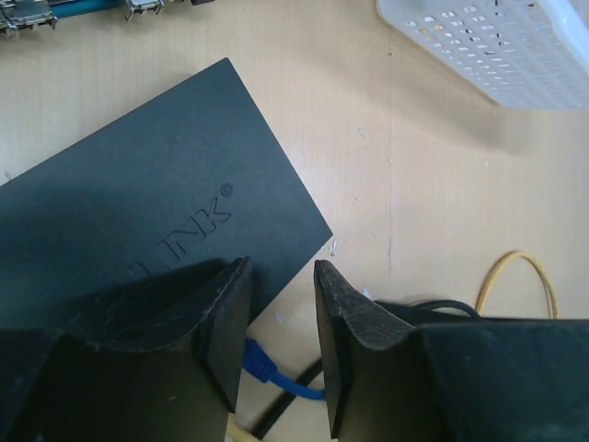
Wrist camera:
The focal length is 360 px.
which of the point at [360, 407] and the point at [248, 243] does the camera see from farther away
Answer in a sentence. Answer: The point at [248, 243] is farther.
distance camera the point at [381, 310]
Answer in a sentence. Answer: The depth is 3.5 inches.
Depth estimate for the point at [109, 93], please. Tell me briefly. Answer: Approximately 5.8 inches.
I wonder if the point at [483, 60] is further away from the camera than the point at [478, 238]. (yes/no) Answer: no
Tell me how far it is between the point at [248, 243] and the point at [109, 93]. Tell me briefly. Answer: 3.3 inches or so.
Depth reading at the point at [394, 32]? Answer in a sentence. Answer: I'd estimate 10.0 inches.
